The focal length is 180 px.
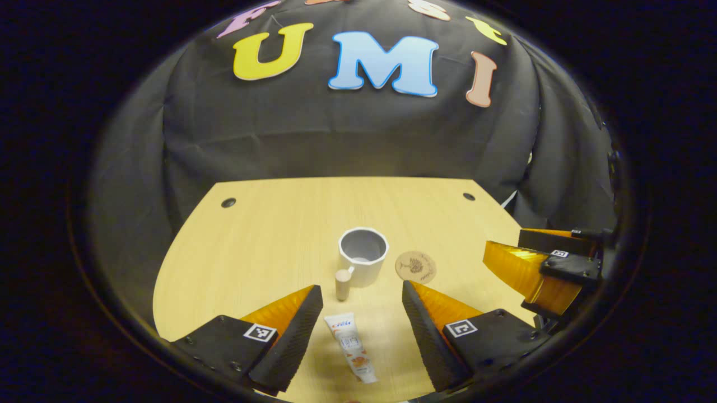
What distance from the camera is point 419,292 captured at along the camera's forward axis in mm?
111

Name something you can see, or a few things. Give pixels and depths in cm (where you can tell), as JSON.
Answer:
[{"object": "toothpaste", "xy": [349, 346]}, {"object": "cup", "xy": [363, 256], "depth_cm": 39.2}, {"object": "round coaster", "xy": [415, 266]}, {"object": "black cloth wall", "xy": [347, 140]}]

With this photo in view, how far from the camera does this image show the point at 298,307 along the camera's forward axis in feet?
0.320

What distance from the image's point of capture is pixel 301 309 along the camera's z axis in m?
0.095

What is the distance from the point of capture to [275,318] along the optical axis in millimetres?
78

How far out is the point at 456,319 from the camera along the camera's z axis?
68 mm

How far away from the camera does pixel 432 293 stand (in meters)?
0.106

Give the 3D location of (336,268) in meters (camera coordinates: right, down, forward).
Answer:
(-0.047, 0.163, 0.366)

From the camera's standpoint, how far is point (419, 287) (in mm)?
118

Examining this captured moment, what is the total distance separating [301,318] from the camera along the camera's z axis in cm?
8.5
